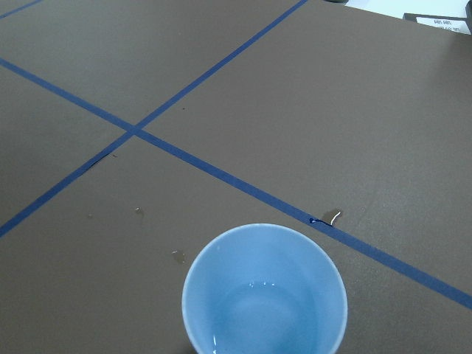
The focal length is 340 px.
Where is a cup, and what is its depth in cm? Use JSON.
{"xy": [264, 291], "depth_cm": 22.5}
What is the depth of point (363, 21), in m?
0.506
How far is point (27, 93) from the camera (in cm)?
41.4
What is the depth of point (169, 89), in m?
0.408
